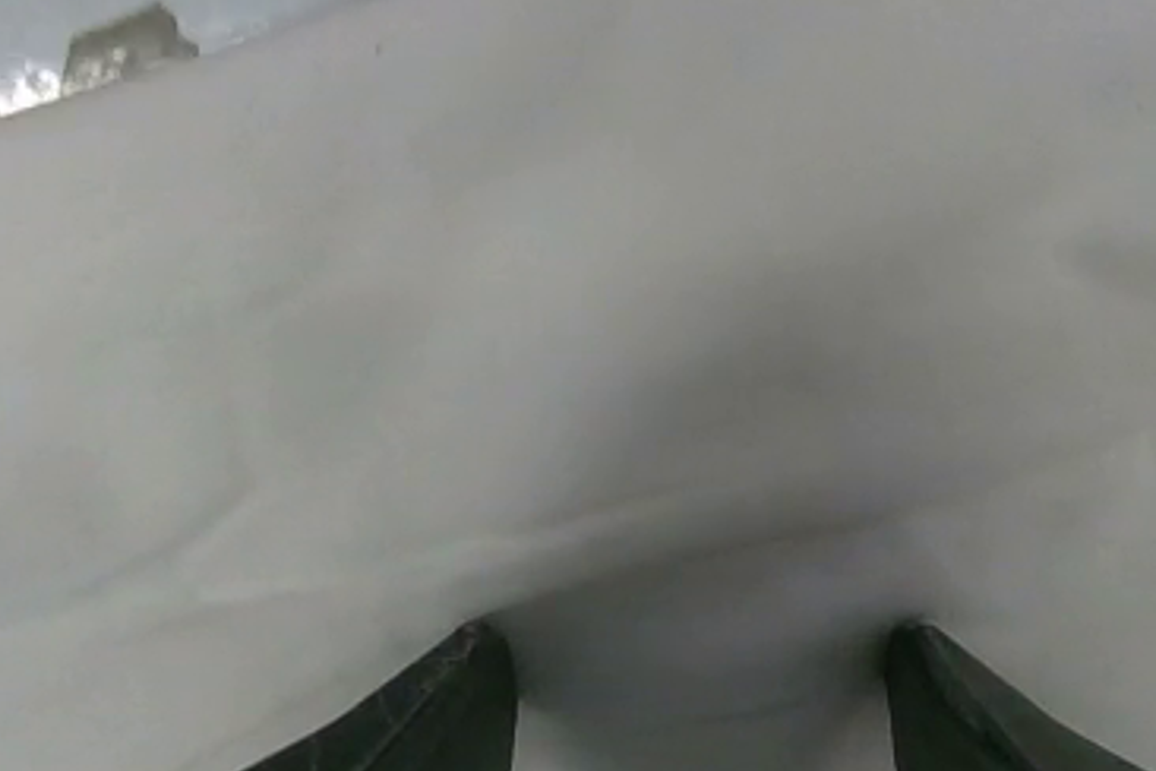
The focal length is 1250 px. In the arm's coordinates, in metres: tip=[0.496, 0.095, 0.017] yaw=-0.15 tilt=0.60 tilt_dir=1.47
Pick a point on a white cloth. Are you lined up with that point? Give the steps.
White cloth: at (1113, 241)
Going straight down, the gripper lands at: (696, 652)
Offset right in the picture ≈ 0.045 m
Offset up in the picture ≈ 0.049 m
Picture right, in the arm's axes = (cos(yaw), sin(yaw)) = (cos(-0.15), sin(-0.15)) = (0.989, -0.149)
Picture up, in the arm's axes = (-sin(yaw), cos(yaw)) = (0.149, 0.989)
Move = offset right * picture right + offset up * picture up = 0.045 * (0.989, -0.149) + 0.049 * (0.149, 0.989) = (0.052, 0.042) m
Goal = tip + move = (0.496, 0.095) + (0.052, 0.042) = (0.548, 0.137) m
Length of the move = sqrt(0.052^2 + 0.042^2) = 0.067 m
Lined up (within 0.02 m)? 0.067 >= 0.02, so no
